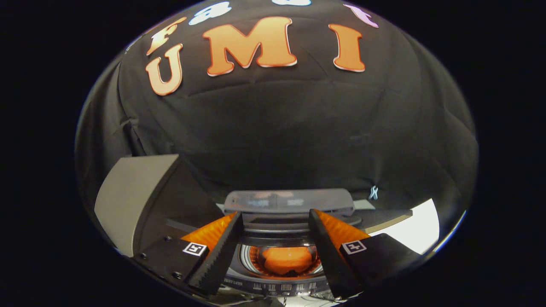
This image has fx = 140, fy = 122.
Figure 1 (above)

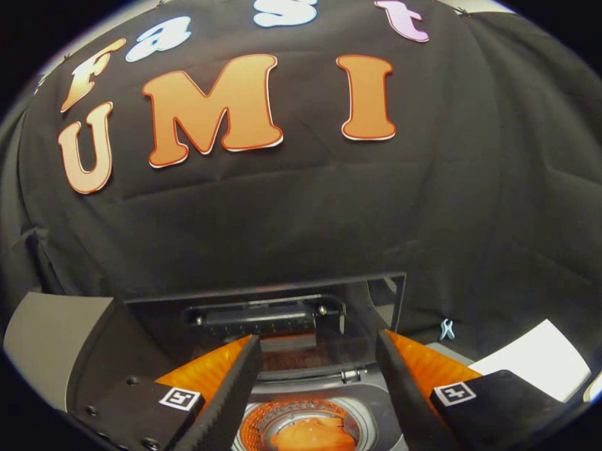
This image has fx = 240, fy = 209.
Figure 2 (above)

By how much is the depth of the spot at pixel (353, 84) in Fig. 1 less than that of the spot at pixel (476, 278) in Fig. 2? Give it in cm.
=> 37.5 centimetres.
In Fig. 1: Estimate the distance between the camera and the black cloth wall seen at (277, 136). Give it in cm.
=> 68.7 centimetres.
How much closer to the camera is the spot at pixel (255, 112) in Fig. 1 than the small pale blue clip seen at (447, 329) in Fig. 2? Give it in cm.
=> 33.1 centimetres.
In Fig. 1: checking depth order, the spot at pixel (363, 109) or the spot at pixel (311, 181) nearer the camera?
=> The spot at pixel (363, 109).
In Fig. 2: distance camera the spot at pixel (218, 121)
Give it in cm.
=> 55.3 centimetres.
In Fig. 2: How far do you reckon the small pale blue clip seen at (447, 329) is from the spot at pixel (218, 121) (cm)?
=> 141.8 centimetres.
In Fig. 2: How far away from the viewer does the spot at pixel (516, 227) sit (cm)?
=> 69.1 centimetres.
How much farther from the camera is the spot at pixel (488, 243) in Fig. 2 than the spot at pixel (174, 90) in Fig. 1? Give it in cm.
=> 32.9 centimetres.
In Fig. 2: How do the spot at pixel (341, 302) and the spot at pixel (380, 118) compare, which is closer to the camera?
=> The spot at pixel (341, 302).
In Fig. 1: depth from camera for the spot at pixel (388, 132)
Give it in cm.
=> 63.2 centimetres.
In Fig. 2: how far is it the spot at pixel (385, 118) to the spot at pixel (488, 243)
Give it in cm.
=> 76.8 centimetres.
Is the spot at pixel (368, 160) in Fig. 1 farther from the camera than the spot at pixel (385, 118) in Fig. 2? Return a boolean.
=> True
